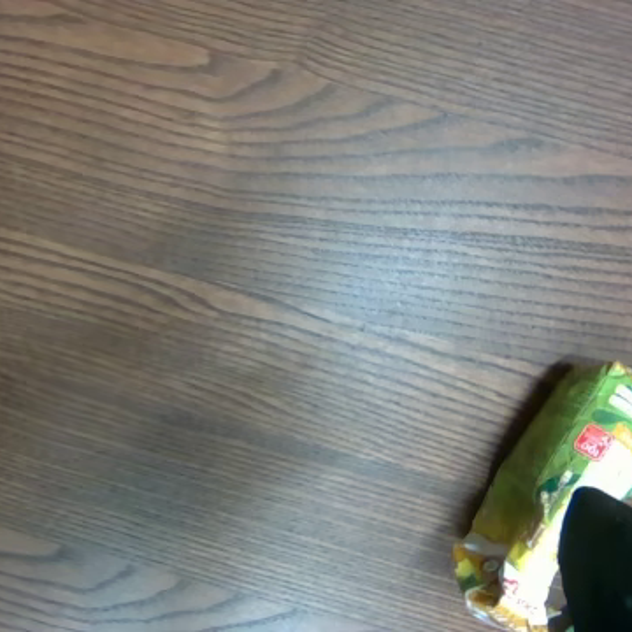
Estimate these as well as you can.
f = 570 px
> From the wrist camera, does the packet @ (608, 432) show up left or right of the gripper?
right
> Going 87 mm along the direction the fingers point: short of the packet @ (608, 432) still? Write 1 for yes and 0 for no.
1
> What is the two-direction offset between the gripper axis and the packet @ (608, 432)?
166 mm to the right / 92 mm down
